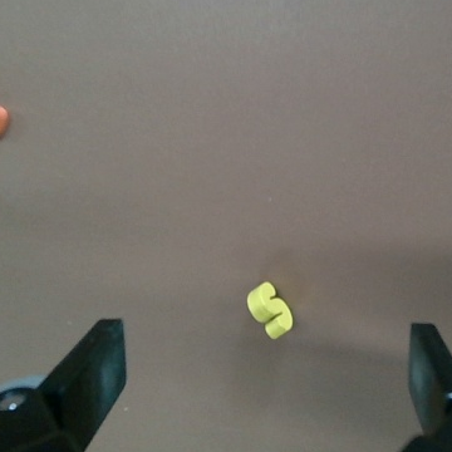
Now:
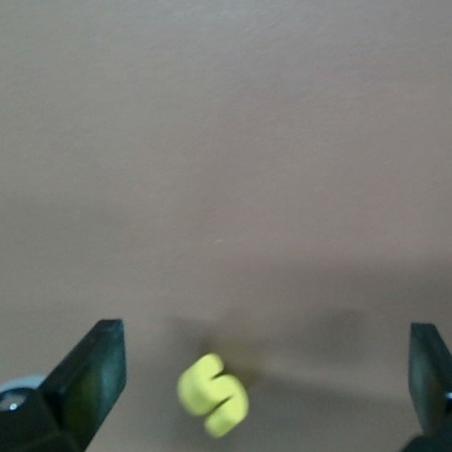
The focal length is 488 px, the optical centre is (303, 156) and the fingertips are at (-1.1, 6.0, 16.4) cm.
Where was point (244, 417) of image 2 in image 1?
[290, 328]
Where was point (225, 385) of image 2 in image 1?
[278, 304]
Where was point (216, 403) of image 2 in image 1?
[272, 315]
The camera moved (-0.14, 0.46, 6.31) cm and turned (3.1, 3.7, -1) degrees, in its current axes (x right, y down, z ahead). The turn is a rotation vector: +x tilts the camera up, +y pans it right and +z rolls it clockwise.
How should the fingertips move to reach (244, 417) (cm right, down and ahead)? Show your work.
Match in image 1: (290, 328)
Lens distortion: small
With the camera's turn undone = (290, 328) rotated by (-3.1, -3.7, 1) degrees = (254, 359)
Shift in y = 359 - 417 = -58 px
Pixels from centre = 359 - 156 = 203 px
Depth = (focal length * move down - pixels from centre * move ahead) / shift = (488 * 0.46 - 203 * 6.31) / (-58) = (224.48 - 1280.93) / (-58) = -1056.45 / (-58) = 18.2 cm
Right of the camera = (x - centre x) * depth / focal length = (244 - 303) * 18.2 / 488 = -2.2 cm
Down from the camera = (y - centre y) * depth / focal length = (417 - 156) * 18.2 / 488 = 9.7 cm
From the fingertips = (right, down, depth) - fingertips = (-2.2, 9.7, 18.2) - (-1.1, 6.0, 16.4) = (-1.1, 3.7, 1.8) cm
Between the fingers? no
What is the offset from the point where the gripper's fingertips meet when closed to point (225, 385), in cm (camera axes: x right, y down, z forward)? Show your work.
Match in image 1: (278, 304)
Lens distortion: small
With the camera's turn undone = (278, 304) rotated by (-3.1, -3.7, 1) degrees = (243, 334)
Shift in y = 334 - 385 = -51 px
Pixels from centre = 334 - 156 = 178 px
Depth = (focal length * move down - pixels from centre * move ahead) / shift = (488 * 0.46 - 178 * 6.31) / (-51) = (224.48 - 1123.18) / (-51) = -898.7 / (-51) = 17.6 cm
Right of the camera = (x - centre x) * depth / focal length = (225 - 303) * 17.6 / 488 = -2.8 cm
Down from the camera = (y - centre y) * depth / focal length = (385 - 156) * 17.6 / 488 = 8.3 cm
From the fingertips = (right, down, depth) - fingertips = (-2.8, 8.3, 17.6) - (-1.1, 6.0, 16.4) = (-1.7, 2.3, 1.2) cm
Between the fingers? no
